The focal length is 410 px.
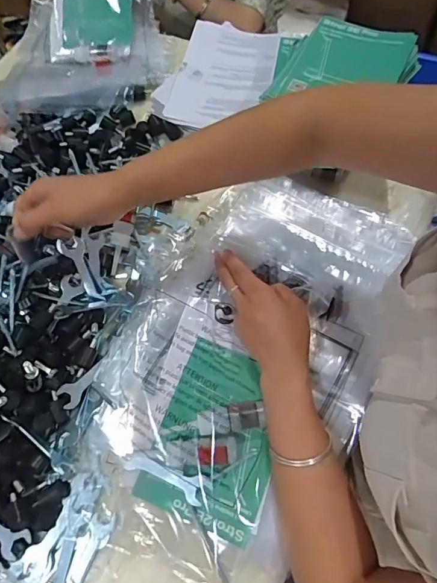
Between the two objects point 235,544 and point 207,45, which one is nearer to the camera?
point 235,544

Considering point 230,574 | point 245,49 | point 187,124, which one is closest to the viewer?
point 230,574

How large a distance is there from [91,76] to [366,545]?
0.76m

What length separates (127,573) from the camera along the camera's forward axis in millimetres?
399

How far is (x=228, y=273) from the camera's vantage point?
46.3 centimetres

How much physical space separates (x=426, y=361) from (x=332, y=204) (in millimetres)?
265

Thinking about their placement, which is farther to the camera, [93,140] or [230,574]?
[93,140]

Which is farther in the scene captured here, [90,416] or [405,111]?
[90,416]

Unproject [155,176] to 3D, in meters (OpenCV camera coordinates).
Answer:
(-0.060, -0.110, 0.396)

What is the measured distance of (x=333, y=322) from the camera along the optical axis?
476 millimetres

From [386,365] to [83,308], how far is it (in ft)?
1.10

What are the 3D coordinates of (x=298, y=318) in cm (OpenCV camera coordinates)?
(8.2, 2.7, 42.2)

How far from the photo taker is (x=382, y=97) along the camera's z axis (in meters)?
0.35

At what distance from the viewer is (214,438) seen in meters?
0.42

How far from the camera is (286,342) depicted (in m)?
0.41

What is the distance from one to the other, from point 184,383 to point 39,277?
9.32 inches

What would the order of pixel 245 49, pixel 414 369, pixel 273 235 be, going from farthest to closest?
1. pixel 245 49
2. pixel 273 235
3. pixel 414 369

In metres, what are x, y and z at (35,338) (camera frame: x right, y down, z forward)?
(-0.203, 0.052, 0.458)

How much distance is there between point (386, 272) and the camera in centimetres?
48.3

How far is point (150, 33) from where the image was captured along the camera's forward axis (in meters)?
0.73

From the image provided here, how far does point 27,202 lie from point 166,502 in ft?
1.11

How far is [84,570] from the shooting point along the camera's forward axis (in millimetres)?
399
